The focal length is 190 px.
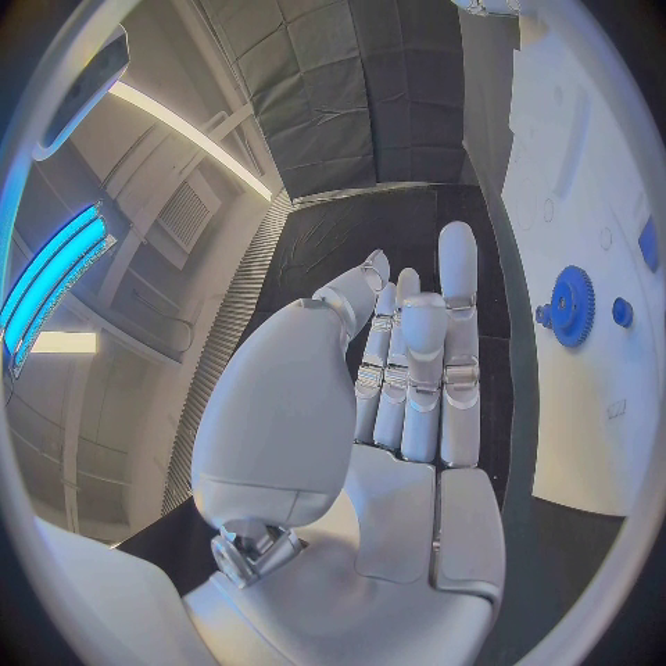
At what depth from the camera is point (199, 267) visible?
1.612 meters

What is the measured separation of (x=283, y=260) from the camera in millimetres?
1327

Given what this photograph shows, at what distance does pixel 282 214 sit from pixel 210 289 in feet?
3.104

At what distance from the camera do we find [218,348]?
1.380 meters

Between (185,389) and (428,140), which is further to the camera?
(185,389)

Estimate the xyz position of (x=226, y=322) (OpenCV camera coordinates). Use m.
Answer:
(-0.932, -0.080, 1.438)

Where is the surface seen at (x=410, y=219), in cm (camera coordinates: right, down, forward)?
(42.0, -52.8, 96.6)

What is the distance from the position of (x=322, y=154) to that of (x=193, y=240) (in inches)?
59.95

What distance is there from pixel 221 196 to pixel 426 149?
2083mm

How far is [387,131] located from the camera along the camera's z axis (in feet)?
2.643

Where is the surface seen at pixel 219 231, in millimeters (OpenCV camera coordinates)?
(-1273, -901, 1705)

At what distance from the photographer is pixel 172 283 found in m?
1.480

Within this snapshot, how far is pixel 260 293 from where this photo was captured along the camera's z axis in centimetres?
133.1

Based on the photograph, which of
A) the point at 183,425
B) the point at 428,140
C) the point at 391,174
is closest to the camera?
the point at 428,140

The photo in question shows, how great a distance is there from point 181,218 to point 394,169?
197.7cm

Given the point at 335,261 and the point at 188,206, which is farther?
the point at 188,206

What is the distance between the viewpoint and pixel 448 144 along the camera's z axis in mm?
749

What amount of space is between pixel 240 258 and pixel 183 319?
779 millimetres

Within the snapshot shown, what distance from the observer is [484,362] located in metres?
0.618

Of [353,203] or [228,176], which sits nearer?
[353,203]

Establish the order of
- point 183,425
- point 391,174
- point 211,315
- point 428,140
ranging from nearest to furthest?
point 428,140
point 391,174
point 183,425
point 211,315

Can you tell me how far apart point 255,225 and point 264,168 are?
2.759 ft

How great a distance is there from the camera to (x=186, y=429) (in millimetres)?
1263
